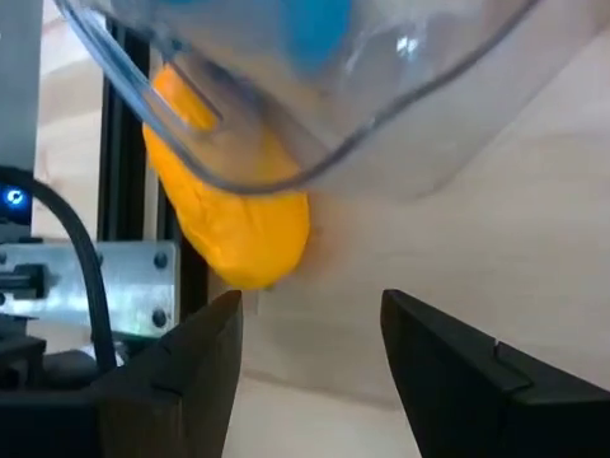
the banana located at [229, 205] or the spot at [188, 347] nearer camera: spot at [188, 347]
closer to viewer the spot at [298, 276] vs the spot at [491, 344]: spot at [491, 344]
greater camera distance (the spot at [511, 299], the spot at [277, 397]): spot at [277, 397]
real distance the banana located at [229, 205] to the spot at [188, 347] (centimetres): 10.1
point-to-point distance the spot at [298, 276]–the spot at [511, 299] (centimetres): 9.2
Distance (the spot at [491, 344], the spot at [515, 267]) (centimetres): 9.5
